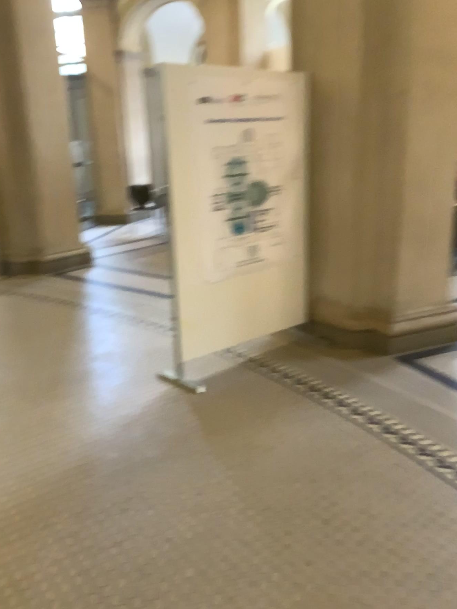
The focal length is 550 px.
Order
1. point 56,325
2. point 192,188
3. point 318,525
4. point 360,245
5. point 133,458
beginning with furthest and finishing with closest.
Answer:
point 56,325
point 360,245
point 192,188
point 133,458
point 318,525

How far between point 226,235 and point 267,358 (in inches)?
37.9

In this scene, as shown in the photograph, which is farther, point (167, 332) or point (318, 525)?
point (167, 332)

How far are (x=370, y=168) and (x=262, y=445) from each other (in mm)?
2122

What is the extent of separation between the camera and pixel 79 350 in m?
4.20

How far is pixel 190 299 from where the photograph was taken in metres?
3.48

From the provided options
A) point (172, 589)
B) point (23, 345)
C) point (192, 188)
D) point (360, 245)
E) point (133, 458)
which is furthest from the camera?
point (23, 345)

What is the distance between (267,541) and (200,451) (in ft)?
2.35

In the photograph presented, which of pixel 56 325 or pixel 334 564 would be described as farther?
pixel 56 325

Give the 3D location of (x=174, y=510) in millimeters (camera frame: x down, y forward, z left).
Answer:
(876, 2355, 229)

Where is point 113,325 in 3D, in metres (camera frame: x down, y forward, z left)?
(0.18, 4.76, 1.00)

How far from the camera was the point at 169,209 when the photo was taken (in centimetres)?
344

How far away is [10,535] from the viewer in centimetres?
225

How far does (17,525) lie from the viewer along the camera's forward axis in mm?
2305

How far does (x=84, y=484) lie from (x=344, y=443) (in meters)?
1.29

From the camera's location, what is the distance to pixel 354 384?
11.6 ft

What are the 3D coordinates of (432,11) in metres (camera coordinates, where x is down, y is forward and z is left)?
(-1.84, 3.45, -1.28)

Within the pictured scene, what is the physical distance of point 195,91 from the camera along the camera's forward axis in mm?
3243

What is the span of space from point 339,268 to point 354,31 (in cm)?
160

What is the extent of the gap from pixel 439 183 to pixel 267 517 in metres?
2.67

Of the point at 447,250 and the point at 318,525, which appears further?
the point at 447,250

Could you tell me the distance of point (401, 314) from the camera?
13.1ft

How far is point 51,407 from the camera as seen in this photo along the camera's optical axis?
3.31 meters
